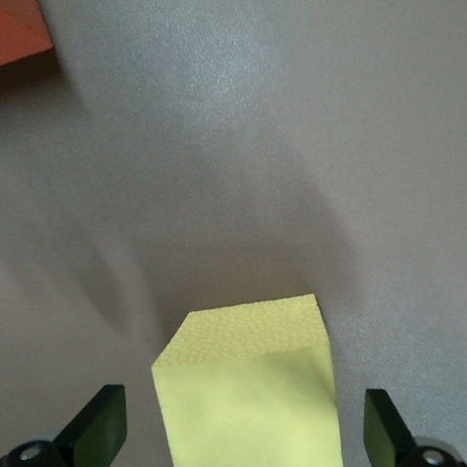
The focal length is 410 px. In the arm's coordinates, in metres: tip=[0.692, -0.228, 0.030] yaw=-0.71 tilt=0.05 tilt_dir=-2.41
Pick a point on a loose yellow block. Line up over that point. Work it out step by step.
Loose yellow block: at (247, 403)
Spot straight below the gripper: (245, 409)
Offset right in the image ≈ 0.003 m
Offset up in the image ≈ 0.018 m
Image right, in the arm's axes = (cos(yaw), sin(yaw)) = (cos(-0.71), sin(-0.71)) = (0.758, -0.652)
Image up, in the arm's axes = (-sin(yaw), cos(yaw)) = (0.652, 0.758)
Move = offset right × image right + offset up × image up = 0.003 × (0.758, -0.652) + 0.018 × (0.652, 0.758) = (0.014, 0.012) m
New position = tip + move = (0.692, -0.228) + (0.014, 0.012) = (0.706, -0.216) m
Length of the move = √(0.014² + 0.012²) = 0.018 m
Lined up already (within 0.02 m)? 0.018 < 0.02, so yes
